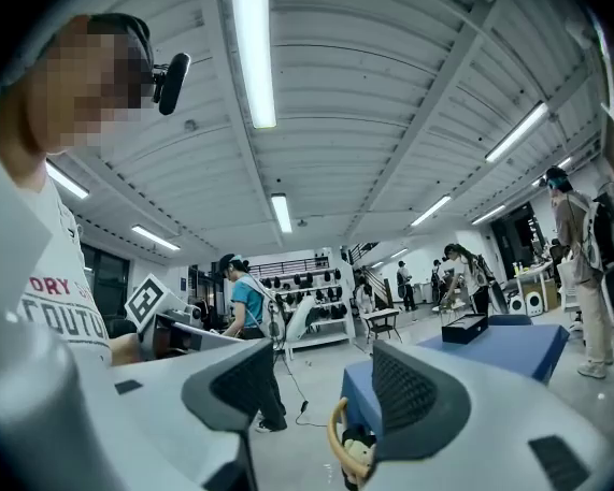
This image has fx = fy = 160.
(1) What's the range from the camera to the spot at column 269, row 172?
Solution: 210.4 cm
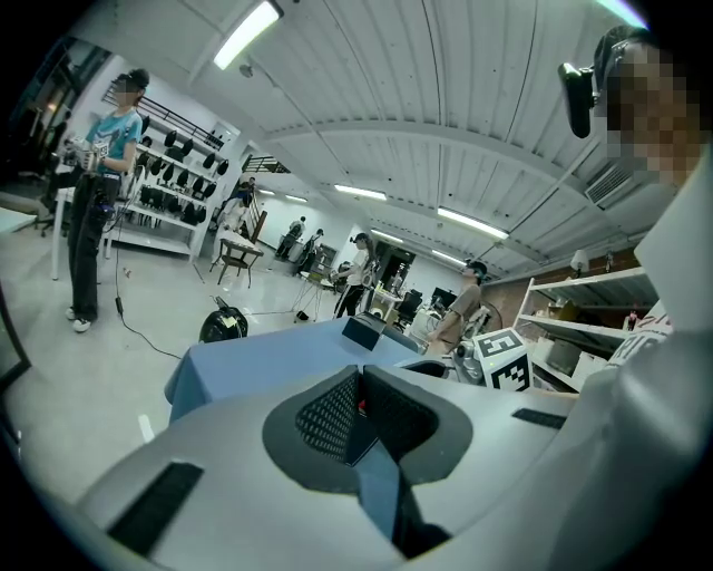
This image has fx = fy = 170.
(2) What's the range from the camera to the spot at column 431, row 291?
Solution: 412.8 cm
